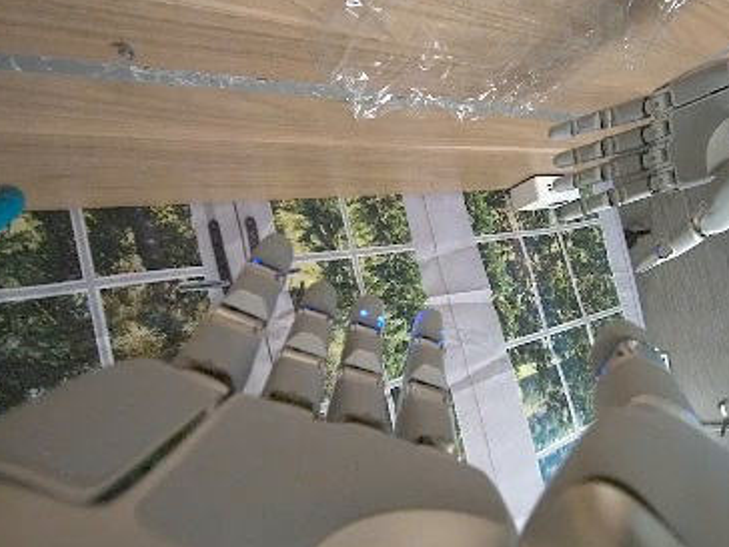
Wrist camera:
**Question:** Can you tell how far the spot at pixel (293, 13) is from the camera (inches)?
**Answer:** 13.1 in

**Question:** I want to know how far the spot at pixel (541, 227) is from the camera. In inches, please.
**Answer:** 36.8 in

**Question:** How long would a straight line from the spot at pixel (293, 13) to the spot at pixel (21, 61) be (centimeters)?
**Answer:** 17.3 cm

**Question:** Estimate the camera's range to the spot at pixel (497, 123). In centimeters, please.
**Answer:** 57.2 cm

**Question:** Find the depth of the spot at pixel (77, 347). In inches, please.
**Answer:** 21.0 in

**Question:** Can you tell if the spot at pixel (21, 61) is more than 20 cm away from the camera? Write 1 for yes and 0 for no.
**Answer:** 1

